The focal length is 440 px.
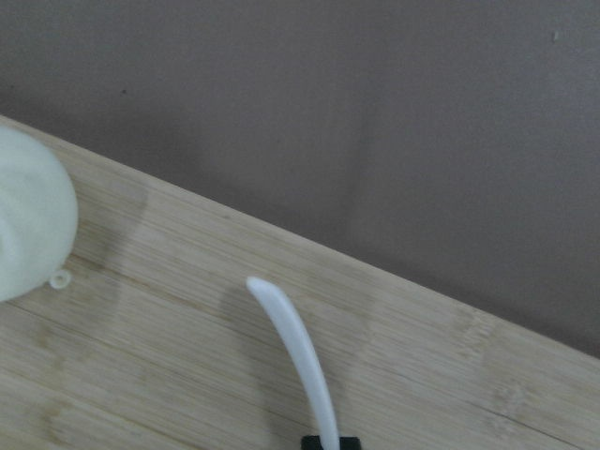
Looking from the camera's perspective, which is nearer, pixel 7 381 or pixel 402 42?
pixel 7 381

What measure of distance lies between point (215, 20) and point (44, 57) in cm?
7.3

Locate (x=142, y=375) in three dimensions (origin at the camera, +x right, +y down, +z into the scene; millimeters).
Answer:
(-59, 55, 162)

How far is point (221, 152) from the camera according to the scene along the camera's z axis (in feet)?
0.593

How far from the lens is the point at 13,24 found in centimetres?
18.2

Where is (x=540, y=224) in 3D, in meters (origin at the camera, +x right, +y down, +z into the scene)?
(0.101, -0.001, 0.183)

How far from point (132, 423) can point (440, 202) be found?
0.148m

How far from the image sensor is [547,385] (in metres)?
0.166

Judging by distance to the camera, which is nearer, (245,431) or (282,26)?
(245,431)

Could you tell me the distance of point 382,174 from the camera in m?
0.182

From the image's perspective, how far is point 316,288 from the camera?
165mm

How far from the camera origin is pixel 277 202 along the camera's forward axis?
180mm

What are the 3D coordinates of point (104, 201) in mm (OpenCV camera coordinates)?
(-74, -10, 164)

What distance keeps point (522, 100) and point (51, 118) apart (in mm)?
198

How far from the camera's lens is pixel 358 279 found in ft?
0.545

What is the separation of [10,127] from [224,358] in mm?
119

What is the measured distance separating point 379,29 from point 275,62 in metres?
0.047

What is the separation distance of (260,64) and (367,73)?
0.045 metres

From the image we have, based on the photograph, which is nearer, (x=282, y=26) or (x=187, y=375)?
(x=187, y=375)

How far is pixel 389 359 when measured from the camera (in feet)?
0.541

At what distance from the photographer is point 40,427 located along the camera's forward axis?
160 mm
